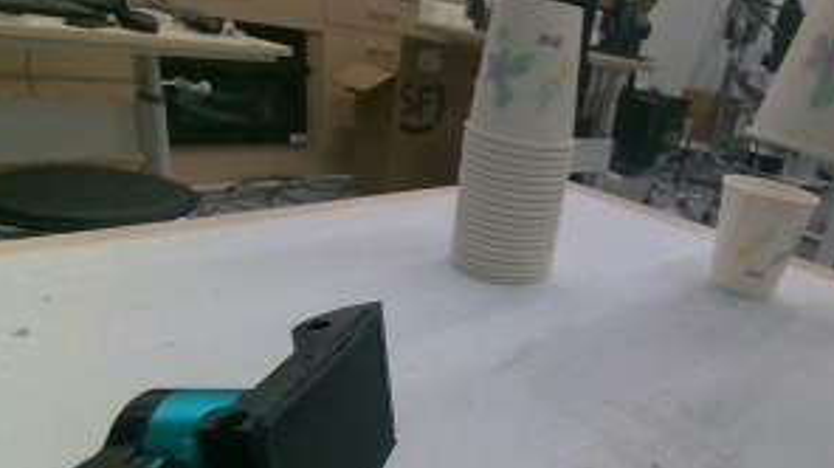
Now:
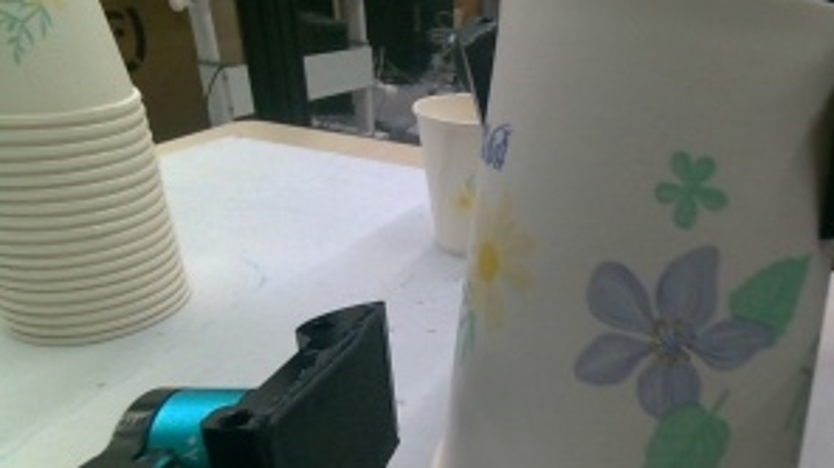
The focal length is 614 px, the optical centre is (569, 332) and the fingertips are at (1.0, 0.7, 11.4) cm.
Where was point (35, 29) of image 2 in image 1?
[552, 97]
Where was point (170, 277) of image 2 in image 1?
[548, 257]
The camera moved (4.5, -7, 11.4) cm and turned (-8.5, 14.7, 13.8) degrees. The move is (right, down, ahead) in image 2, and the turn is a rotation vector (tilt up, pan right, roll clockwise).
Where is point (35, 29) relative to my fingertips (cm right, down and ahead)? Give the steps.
Match in image 1: (552, 97)
Lens distortion: small
With the camera's turn undone = (552, 97) rotated by (8.5, -14.7, -13.8) degrees = (307, 2)
Disparity in x = 307 - 35 = 272 px
Pixels from centre = 307 - 569 = -262 px
Depth = (focal length · move right - pixels from centre · move ahead) / disparity = (614 · 4.5 - (-262) · 11.4) / 272 = (2763 - (-2986.8)) / 272 = 5749.8 / 272 = 21.1 cm
Right of the camera ≈ -18.5 cm
Down from the camera ≈ -10.5 cm
Offset = (right, down, depth) - fingertips = (-18.5, -10.5, 21.1) - (1.0, 0.7, 11.4) = (-19.5, -11.2, 9.7) cm
If I closed now, would that point be between the fingertips? no
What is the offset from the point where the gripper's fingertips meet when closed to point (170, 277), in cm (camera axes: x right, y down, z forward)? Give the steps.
Match in image 1: (548, 257)
Lens distortion: small
With the camera's turn undone = (548, 257) rotated by (8.5, -14.7, -13.8) degrees = (353, 184)
Disparity in x = 353 - 170 = 183 px
Pixels from centre = 353 - 569 = -216 px
Depth = (focal length · move right - pixels from centre · move ahead) / disparity = (614 · 4.5 - (-216) · 11.4) / 183 = (2763 - (-2462.4)) / 183 = 5225.4 / 183 = 28.6 cm
Right of the camera ≈ -18.8 cm
Down from the camera ≈ -2.6 cm
Offset = (right, down, depth) - fingertips = (-18.8, -2.6, 28.6) - (1.0, 0.7, 11.4) = (-19.8, -3.3, 17.2) cm
If I closed now, would that point be between the fingertips? no
